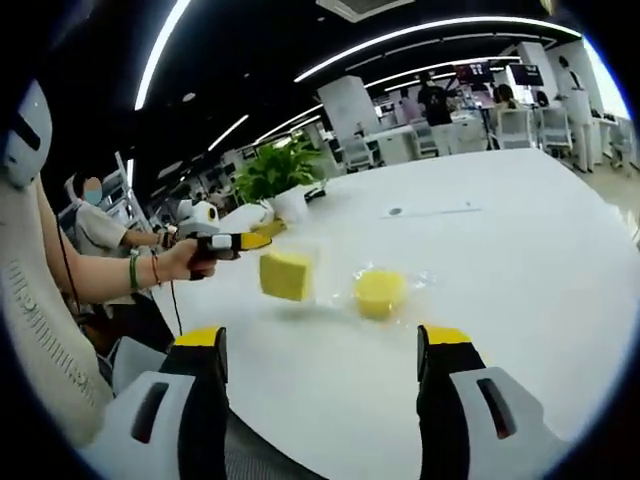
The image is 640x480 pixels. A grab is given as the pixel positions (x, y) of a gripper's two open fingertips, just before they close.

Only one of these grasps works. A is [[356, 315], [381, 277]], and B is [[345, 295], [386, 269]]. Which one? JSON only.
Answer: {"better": "A", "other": "slips"}

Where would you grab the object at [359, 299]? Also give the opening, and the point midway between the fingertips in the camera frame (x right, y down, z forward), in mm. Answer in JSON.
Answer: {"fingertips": [[356, 305], [408, 287]], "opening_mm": 90, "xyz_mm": [99, 97, 323]}

